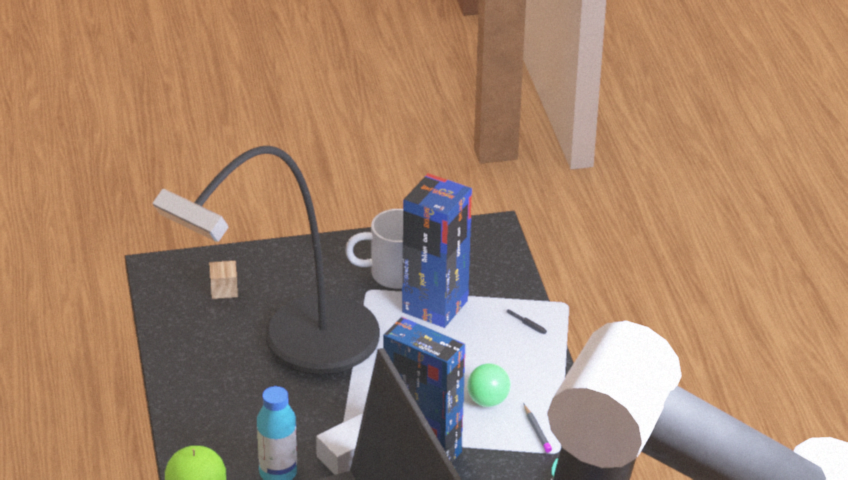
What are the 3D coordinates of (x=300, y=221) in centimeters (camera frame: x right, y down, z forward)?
(-25.6, -3.8, 453.9)

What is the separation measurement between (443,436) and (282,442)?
7.87 inches

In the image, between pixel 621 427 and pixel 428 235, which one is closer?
pixel 621 427

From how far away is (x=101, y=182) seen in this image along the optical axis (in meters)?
4.635

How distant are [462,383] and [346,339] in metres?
0.269

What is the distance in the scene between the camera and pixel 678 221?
4.557 metres

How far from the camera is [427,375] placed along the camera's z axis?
2673 millimetres

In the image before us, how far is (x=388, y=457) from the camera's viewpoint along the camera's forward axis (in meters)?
2.623

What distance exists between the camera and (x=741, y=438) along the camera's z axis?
2381 millimetres

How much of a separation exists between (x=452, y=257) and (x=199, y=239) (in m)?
1.655

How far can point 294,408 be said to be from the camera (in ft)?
9.320

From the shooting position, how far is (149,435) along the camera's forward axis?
4.030m

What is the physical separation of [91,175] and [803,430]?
1.606 m

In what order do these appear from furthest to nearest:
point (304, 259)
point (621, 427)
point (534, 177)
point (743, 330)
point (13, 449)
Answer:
1. point (534, 177)
2. point (743, 330)
3. point (13, 449)
4. point (304, 259)
5. point (621, 427)

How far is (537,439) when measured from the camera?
280.0 cm

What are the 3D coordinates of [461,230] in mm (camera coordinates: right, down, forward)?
(50, -13, 2907)

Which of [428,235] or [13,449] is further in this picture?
[13,449]
